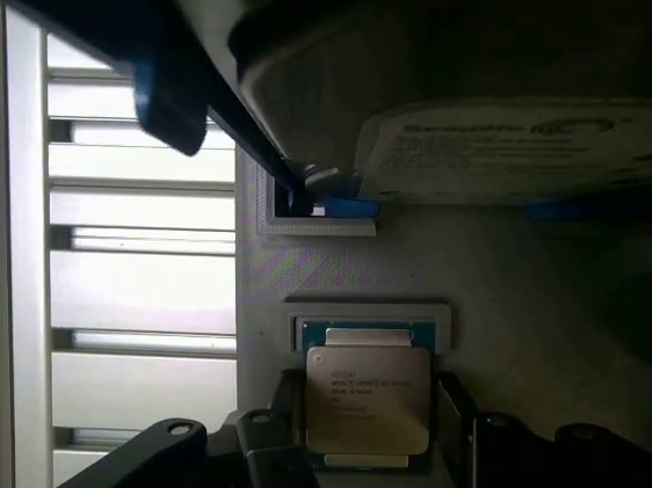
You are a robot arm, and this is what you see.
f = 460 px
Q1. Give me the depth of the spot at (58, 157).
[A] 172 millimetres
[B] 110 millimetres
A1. [A]

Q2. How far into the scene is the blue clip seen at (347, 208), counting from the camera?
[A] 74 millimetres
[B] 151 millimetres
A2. [B]

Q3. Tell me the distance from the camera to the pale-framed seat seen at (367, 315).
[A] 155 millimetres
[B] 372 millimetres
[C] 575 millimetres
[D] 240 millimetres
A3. [A]

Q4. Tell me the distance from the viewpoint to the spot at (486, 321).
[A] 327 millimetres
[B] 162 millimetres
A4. [B]

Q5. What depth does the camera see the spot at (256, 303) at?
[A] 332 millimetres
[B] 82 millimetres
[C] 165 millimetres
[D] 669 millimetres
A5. [C]

